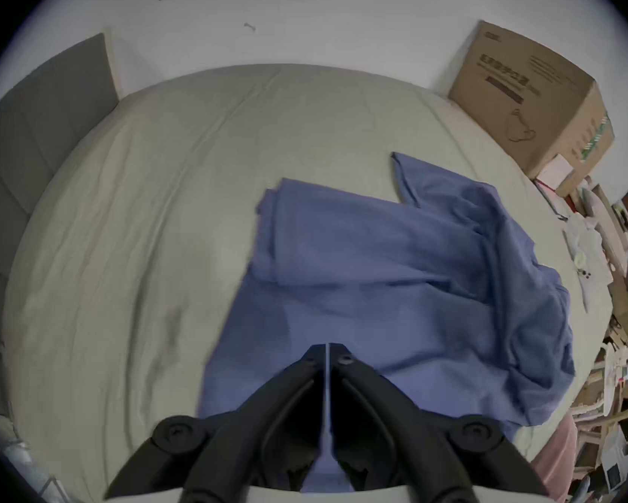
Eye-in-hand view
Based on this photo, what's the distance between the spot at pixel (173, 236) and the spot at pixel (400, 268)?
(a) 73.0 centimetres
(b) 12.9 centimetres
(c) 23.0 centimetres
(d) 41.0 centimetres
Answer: c
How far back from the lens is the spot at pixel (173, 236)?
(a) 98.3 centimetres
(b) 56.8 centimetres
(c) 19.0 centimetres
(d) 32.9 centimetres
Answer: c
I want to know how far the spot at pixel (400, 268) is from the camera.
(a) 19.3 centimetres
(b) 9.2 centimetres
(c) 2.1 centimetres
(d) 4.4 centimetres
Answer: a
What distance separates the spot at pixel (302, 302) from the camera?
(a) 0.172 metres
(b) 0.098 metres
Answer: a
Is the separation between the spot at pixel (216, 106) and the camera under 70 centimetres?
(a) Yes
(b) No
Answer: a
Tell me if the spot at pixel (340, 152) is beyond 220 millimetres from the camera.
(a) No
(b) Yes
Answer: b
